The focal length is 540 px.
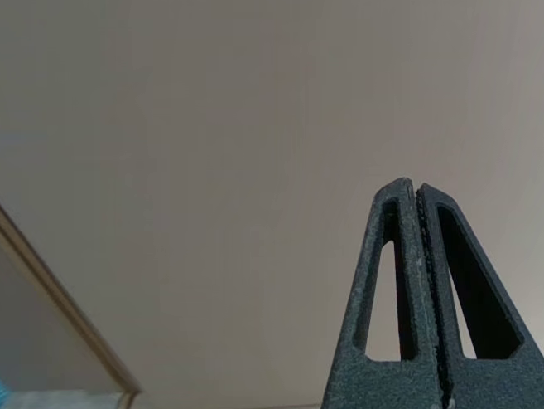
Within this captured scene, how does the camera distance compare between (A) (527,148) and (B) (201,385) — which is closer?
(A) (527,148)

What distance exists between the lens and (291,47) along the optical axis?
1.648 ft

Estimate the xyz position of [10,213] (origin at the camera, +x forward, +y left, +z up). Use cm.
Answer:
(69.4, 30.3, -1.2)

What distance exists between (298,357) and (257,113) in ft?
1.373

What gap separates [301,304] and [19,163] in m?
0.371

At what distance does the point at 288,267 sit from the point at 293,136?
0.196 meters

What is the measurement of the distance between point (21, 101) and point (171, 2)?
199 mm

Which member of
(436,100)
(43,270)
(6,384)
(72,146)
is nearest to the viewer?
(436,100)

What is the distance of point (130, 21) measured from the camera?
1.682ft

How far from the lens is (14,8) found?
52.4cm

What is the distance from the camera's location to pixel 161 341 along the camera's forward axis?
827 millimetres

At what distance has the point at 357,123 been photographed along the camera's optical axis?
1.777 ft

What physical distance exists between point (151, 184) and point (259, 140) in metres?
0.141

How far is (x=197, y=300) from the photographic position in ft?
2.469

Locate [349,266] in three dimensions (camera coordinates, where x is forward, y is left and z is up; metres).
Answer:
(0.667, -0.097, -0.079)

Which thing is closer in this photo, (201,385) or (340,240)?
(340,240)

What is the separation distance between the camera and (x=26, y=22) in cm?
53.0

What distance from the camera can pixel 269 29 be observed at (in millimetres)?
496

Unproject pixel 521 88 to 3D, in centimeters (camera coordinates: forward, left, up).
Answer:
(48.9, -23.9, 11.2)

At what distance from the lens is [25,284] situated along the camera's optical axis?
81.8 cm

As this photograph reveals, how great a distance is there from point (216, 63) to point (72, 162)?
21.1 cm

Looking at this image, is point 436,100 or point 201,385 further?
point 201,385

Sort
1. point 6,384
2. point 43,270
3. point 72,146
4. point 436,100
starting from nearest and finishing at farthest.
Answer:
point 436,100 → point 72,146 → point 43,270 → point 6,384
